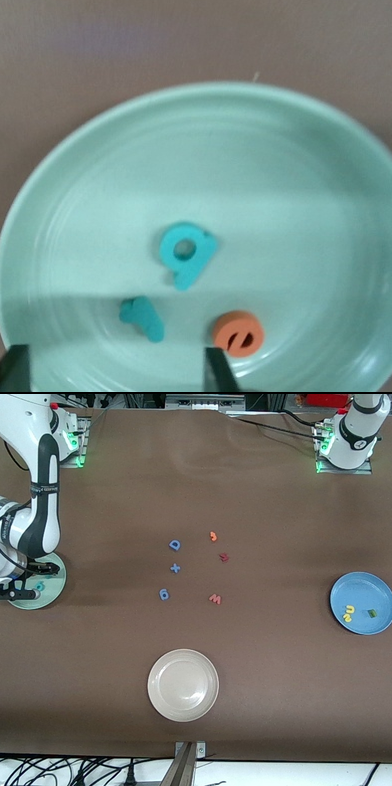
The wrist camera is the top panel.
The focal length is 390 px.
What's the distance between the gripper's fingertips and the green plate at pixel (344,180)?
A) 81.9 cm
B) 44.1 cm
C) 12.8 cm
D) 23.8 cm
C) 12.8 cm
